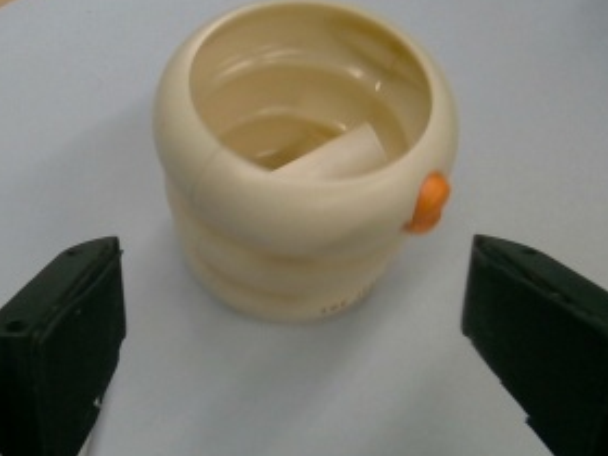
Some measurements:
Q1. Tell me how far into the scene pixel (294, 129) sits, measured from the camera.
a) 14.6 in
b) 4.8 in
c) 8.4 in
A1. c)

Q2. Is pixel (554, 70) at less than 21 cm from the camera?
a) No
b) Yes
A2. a)

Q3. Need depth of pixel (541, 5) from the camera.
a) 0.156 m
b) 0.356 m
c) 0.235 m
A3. b)

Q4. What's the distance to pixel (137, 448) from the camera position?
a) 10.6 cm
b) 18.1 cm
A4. b)

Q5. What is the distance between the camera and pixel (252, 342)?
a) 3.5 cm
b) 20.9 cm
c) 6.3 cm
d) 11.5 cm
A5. b)

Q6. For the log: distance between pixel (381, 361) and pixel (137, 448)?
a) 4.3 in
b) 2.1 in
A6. a)

